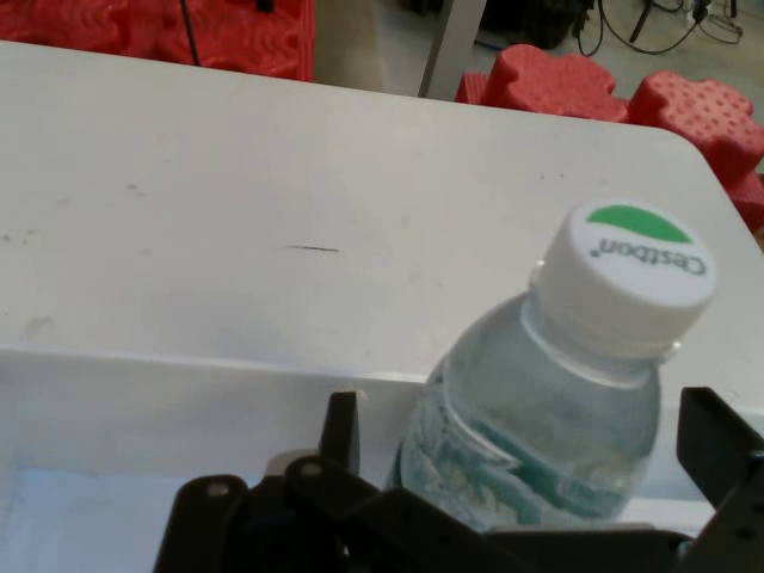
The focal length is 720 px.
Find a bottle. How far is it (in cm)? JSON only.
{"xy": [534, 424], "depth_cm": 16.3}
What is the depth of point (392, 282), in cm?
39.5
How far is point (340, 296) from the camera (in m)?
0.380
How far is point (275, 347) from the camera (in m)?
0.349
